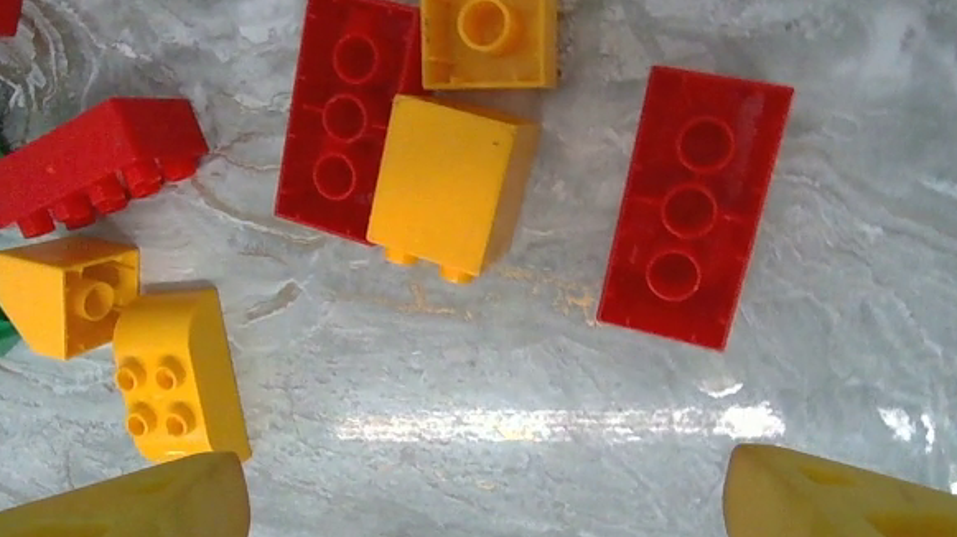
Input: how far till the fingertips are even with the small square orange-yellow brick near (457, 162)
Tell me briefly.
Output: Close to 7.9 centimetres.
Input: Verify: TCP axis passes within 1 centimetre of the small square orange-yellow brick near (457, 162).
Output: No.
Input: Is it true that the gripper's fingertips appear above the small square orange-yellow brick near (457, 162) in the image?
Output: No.
